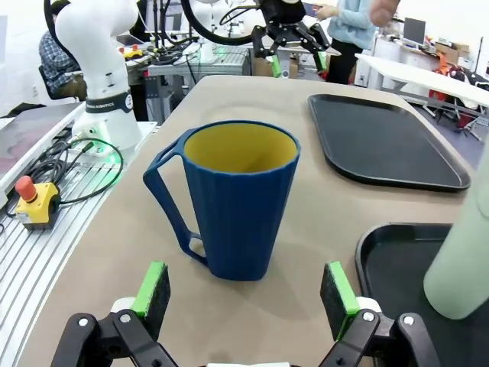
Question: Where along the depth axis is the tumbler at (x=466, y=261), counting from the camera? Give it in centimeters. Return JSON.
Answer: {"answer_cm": 15.4}

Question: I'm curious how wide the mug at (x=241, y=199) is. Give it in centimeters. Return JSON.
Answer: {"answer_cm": 10.1}

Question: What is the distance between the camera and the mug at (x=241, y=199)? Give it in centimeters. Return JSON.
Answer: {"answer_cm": 15.9}

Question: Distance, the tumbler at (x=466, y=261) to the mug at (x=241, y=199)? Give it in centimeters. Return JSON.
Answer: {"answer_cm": 17.6}

